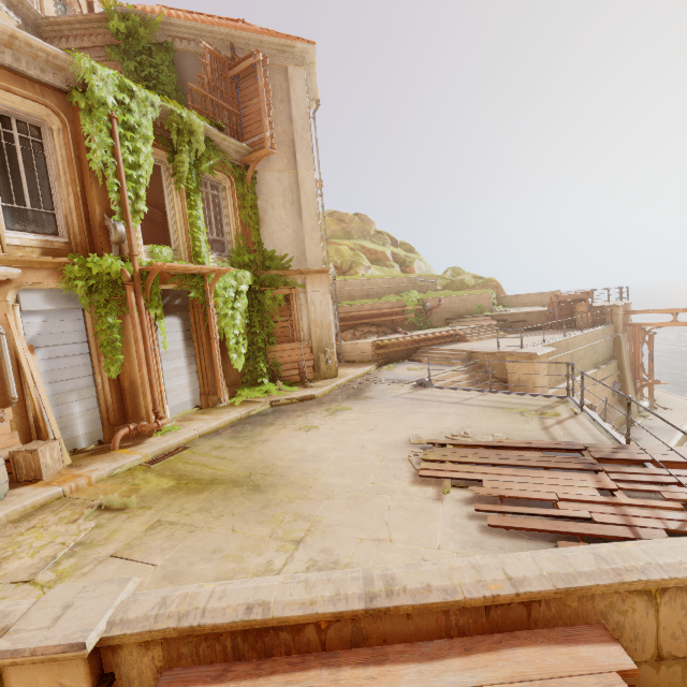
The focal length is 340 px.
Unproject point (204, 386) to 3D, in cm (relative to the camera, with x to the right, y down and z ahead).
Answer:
(-459, 143, 1134)

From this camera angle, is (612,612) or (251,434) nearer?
(612,612)

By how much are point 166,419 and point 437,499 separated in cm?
704

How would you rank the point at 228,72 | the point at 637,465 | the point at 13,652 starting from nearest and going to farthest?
the point at 13,652 → the point at 637,465 → the point at 228,72

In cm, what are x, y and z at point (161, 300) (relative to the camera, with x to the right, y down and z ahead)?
(-536, -128, 1012)

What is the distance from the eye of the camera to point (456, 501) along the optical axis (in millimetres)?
5152

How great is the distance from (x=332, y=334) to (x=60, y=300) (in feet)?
29.1

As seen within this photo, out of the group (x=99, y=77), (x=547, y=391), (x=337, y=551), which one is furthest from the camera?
(x=547, y=391)

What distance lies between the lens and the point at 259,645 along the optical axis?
7.29ft

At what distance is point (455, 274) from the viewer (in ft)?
105

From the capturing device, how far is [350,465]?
6.66 m

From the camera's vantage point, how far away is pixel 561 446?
6398mm

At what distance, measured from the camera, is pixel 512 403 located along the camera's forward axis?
9500mm

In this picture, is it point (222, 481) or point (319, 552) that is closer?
point (319, 552)

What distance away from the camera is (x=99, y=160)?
823 centimetres

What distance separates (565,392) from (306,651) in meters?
17.5

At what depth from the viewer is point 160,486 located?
649 centimetres

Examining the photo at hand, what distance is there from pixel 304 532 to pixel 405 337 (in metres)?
14.2

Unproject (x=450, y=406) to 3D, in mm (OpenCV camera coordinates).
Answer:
(3022, 1777, 9719)

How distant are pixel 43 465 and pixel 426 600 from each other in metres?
8.05

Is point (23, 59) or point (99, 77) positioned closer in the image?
point (23, 59)

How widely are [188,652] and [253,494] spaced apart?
3.78m

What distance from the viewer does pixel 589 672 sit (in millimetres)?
1881
